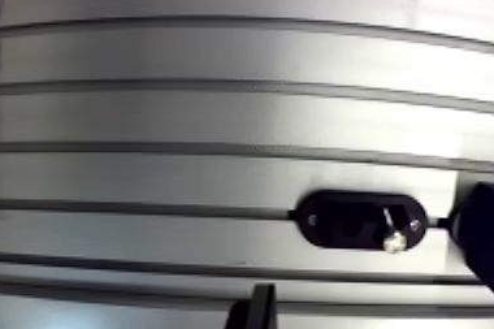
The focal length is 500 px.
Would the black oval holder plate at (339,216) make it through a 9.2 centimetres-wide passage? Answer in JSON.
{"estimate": true}
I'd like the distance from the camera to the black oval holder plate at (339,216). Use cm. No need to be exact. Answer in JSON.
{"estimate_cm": 39}
